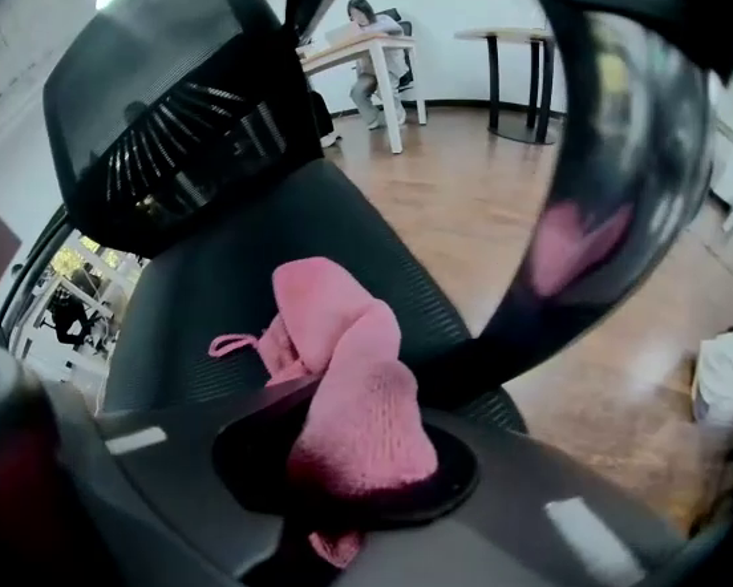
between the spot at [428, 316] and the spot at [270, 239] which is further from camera the spot at [270, 239]
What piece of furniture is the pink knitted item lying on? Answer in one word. Chair
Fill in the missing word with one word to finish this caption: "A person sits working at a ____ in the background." Table
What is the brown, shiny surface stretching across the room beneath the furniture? It is a wood-look floor.
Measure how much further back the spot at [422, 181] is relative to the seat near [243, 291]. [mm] about 755 mm
